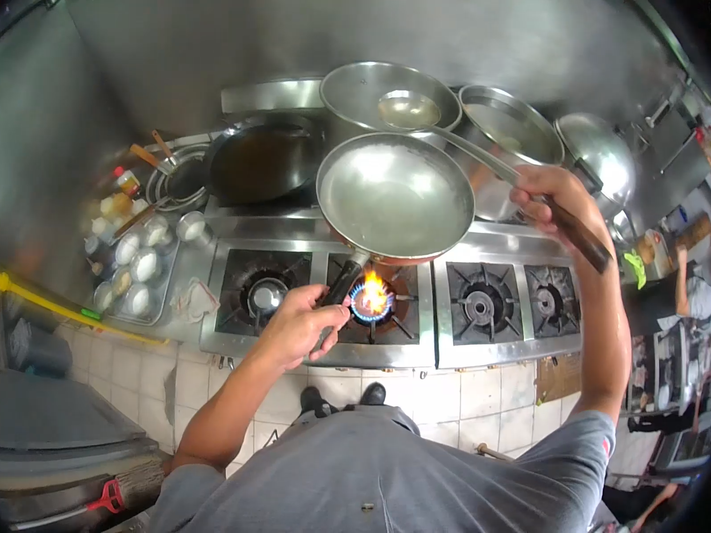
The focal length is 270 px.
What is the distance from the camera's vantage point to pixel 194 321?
772 mm

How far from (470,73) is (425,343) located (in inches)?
38.14

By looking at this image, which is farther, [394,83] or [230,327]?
[230,327]

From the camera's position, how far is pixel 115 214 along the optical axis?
2.279 feet

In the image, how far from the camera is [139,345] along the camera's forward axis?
138.7cm

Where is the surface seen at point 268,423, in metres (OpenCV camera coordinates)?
(-0.468, 0.874, 1.284)

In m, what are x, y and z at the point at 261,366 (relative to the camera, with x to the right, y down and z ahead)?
(-0.105, 0.114, 0.282)

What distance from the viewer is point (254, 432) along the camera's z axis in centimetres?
127.6

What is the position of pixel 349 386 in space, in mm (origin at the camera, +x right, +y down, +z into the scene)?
(-24, 661, 1411)

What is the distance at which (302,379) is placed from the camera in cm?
139.8

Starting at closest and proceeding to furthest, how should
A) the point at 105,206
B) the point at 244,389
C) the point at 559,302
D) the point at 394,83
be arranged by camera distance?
the point at 244,389 < the point at 394,83 < the point at 105,206 < the point at 559,302

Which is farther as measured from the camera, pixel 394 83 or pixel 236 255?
pixel 236 255

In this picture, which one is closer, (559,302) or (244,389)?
(244,389)

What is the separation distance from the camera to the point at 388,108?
484mm

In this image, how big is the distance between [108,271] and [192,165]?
1.798 feet

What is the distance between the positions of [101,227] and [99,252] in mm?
94

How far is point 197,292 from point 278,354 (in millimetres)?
673

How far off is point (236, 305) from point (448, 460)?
0.77 m

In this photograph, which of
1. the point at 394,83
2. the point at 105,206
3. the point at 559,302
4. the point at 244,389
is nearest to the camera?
the point at 244,389

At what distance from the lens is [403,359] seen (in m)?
0.84

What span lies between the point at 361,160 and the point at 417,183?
0.12 meters

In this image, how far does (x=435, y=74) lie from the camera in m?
0.73

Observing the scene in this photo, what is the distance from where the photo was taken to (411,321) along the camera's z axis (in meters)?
0.85
